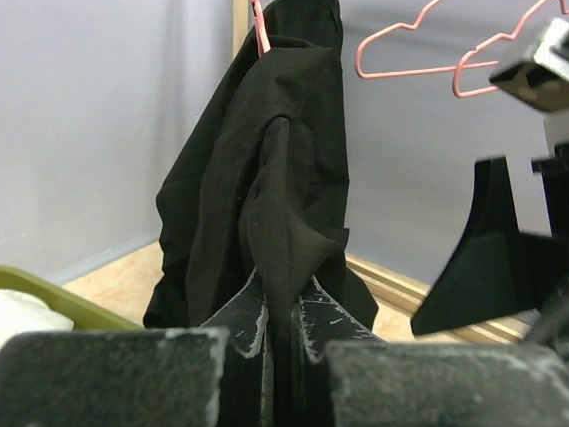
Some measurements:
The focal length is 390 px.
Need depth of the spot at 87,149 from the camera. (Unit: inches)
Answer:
about 24.9in
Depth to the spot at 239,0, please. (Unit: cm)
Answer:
about 63.6cm
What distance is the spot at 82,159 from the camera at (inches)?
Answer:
about 24.8in
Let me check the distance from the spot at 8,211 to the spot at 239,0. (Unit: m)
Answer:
about 0.483m
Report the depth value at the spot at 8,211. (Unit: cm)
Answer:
about 56.0cm
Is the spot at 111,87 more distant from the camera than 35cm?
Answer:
yep
